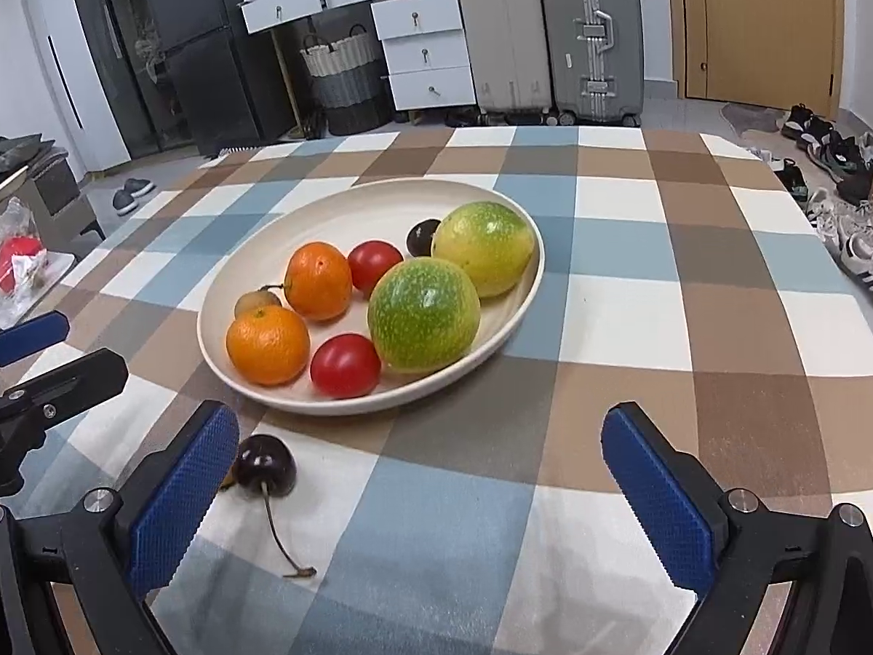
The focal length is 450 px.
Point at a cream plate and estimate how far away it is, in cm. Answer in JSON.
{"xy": [385, 208], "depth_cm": 34.9}
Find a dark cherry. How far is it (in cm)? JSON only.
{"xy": [417, 244], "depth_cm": 28.5}
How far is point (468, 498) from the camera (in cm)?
16.8
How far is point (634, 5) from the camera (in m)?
1.612
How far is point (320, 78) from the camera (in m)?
2.351
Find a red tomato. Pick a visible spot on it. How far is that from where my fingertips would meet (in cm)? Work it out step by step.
Where the fingertips would meet: at (424, 405), depth: about 12.9 cm
Red tomato: at (345, 365), depth: about 20.2 cm
Ahead = object depth - fingertip depth = 20.2 - 12.9 = 7.3 cm
Right of the fingertips: about -3.6 cm
Down from the fingertips: about 0.2 cm
Straight-line distance = sqrt(ahead^2 + right^2 + down^2) = sqrt(7.3^2 + (-3.6)^2 + 0.2^2) = 8.1 cm
